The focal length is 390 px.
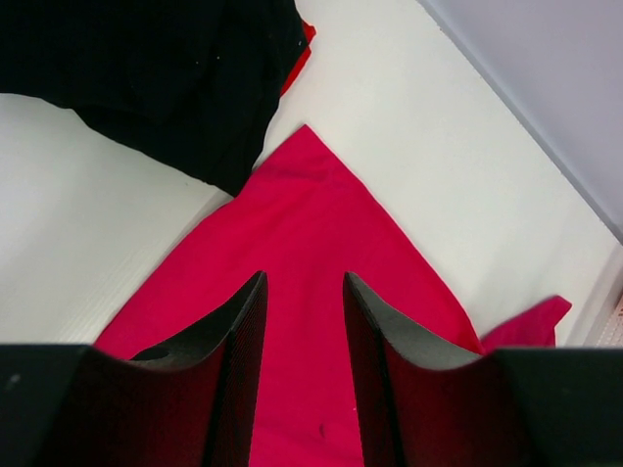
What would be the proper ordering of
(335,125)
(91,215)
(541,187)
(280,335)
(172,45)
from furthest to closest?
(541,187)
(335,125)
(280,335)
(91,215)
(172,45)

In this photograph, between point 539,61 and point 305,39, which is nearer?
point 305,39

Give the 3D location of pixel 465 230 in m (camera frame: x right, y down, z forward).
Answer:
(0.229, -0.004, 0.569)

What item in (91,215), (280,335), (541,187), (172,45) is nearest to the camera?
(172,45)

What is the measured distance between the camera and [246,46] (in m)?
0.359

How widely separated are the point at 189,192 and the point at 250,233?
80mm

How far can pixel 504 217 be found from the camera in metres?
0.601

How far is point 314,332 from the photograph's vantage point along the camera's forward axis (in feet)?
1.542

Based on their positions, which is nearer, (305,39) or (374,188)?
(305,39)

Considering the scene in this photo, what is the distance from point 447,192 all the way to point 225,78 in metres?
0.352

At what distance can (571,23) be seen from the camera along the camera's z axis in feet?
1.572

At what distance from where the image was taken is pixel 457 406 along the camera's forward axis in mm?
47

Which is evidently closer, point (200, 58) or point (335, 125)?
point (200, 58)

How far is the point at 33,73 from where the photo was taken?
1.026 ft

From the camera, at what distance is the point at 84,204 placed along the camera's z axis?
14.92 inches

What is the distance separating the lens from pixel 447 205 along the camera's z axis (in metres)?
0.556

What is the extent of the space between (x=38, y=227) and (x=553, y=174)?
2.413 ft

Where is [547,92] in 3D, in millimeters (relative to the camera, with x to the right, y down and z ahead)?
(357, -213, 576)

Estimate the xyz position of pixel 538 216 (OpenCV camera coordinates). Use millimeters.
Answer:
(375, -27, 630)

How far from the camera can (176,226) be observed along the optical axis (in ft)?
1.353

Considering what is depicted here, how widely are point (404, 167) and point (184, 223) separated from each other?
29.8cm

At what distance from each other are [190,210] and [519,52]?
50.9 cm

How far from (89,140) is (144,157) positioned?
52 mm
